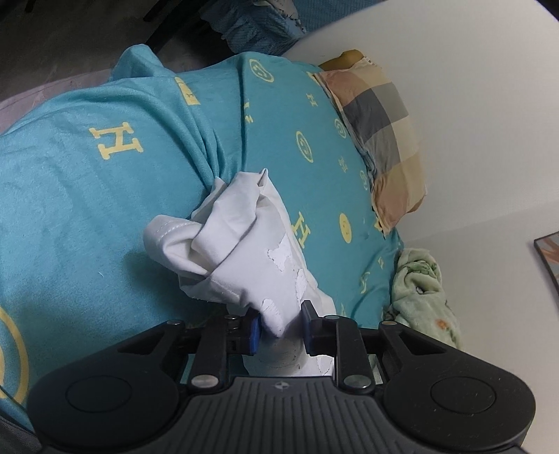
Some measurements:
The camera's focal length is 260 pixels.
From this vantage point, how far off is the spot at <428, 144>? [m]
~1.085m
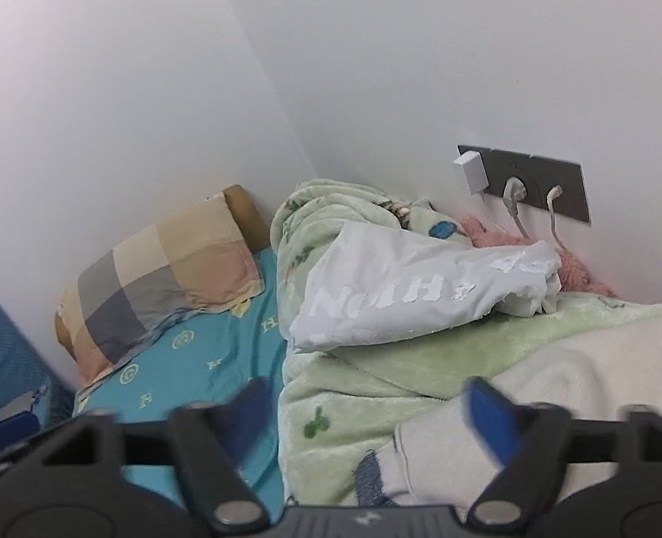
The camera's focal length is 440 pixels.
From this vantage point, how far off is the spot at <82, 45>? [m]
~1.178m
